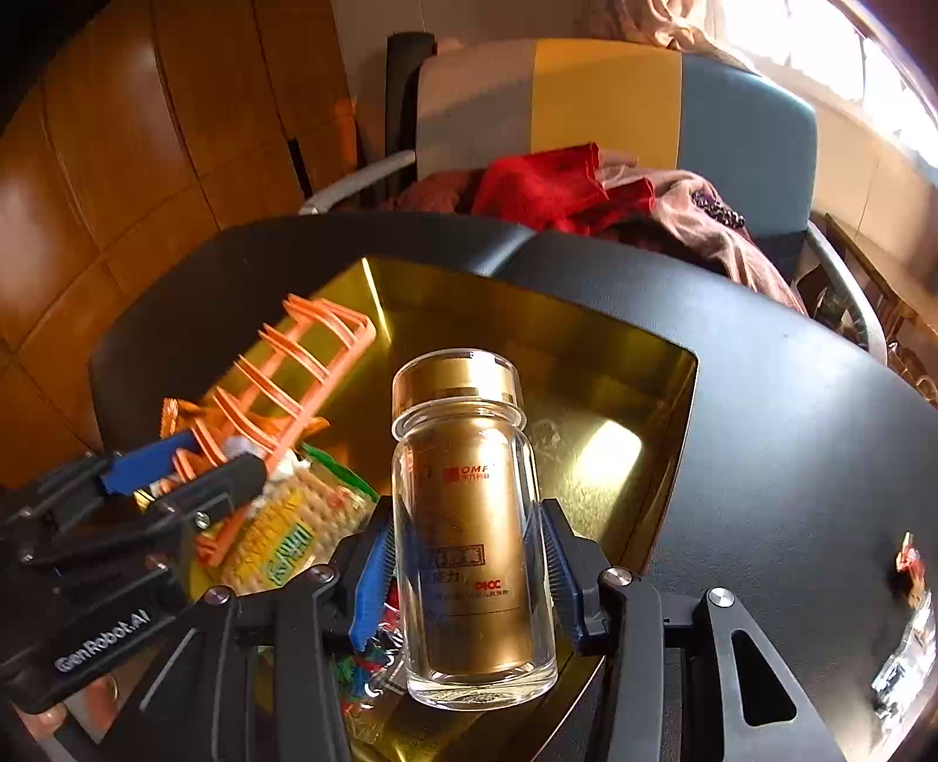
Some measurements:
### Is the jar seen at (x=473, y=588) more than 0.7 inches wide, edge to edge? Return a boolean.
True

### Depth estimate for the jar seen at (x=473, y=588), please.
Approximately 0.08 metres.

